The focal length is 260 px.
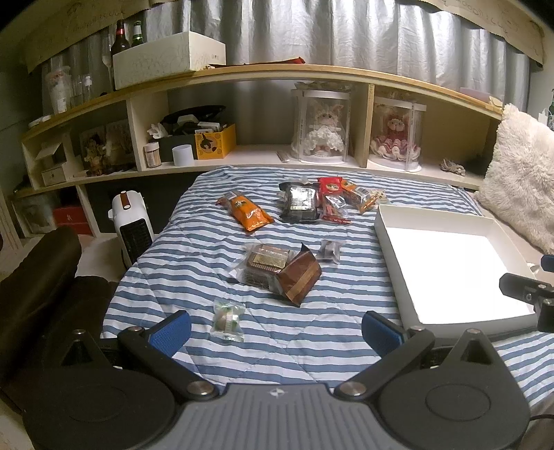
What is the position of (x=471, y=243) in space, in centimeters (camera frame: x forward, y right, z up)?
(45.5, 42.9, 2.1)

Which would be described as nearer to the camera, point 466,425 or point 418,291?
point 466,425

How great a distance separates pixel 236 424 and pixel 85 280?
26.05 inches

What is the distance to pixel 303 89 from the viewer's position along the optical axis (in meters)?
0.599

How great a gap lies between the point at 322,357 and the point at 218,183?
48.4 centimetres

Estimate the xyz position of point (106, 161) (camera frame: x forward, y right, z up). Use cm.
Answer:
(77.4, -63.8, 34.3)

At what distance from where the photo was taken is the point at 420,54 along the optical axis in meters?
0.652

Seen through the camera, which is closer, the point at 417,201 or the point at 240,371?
the point at 240,371

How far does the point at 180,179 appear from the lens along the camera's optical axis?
75.8cm

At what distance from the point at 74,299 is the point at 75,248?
119 millimetres

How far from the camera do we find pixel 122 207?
0.593 m

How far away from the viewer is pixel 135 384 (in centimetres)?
5.6

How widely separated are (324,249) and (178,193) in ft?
1.918

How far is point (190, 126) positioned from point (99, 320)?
63.3 cm

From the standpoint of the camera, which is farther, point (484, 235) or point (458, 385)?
point (484, 235)

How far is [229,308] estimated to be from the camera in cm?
31.0

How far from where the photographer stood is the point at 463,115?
0.721 metres

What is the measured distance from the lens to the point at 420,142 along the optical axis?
26.11 inches

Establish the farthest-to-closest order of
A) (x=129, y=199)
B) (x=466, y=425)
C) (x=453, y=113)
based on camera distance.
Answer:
1. (x=453, y=113)
2. (x=129, y=199)
3. (x=466, y=425)

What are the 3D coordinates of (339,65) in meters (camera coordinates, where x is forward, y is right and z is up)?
(0.738, 0.227, 0.679)

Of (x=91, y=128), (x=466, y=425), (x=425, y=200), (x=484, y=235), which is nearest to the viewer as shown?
(x=466, y=425)

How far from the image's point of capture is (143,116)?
66.8cm

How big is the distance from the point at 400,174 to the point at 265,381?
0.672 metres
